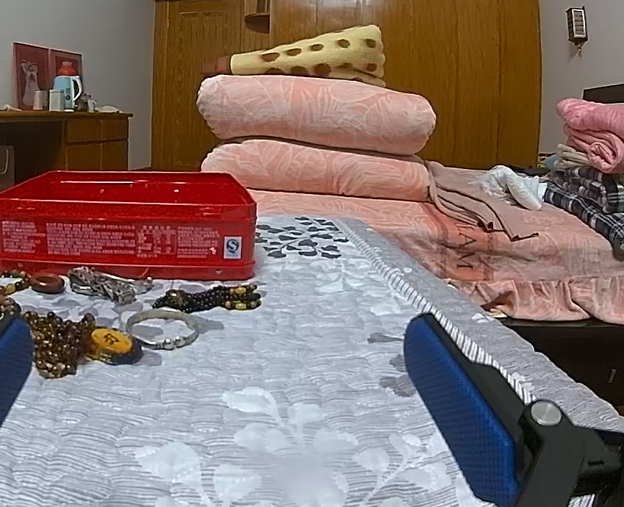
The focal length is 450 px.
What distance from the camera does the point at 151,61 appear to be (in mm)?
3909

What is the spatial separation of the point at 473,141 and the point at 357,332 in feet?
11.47

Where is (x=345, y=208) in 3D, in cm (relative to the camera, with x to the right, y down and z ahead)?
(8.2, -10.7, 108.8)

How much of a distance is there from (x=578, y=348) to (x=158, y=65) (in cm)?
417.8

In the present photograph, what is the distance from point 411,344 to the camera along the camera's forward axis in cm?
11.5

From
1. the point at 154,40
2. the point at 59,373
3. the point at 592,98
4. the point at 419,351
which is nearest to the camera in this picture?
the point at 419,351

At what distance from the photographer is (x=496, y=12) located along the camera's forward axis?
313.1 centimetres

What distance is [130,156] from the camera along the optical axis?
12.332ft

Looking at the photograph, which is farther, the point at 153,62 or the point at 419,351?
the point at 153,62

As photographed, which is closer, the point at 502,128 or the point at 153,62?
the point at 502,128

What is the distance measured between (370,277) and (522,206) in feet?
3.14

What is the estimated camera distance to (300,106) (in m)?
1.13

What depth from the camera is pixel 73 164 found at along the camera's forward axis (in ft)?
7.56

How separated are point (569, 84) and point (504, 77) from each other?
637 millimetres

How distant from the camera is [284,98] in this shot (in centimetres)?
113.6

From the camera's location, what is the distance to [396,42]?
10.744 feet

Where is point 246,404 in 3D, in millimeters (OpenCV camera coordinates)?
(-31, 78, 223)

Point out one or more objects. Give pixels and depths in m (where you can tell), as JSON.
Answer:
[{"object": "silver bangle", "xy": [161, 325]}, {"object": "orange pendant", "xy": [109, 345], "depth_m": 0.246}, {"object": "dark bead strand", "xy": [213, 297]}, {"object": "red tin box", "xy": [123, 235], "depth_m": 0.364}, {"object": "grey leaf-patterned bedspread", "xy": [254, 446], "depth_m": 0.189}]
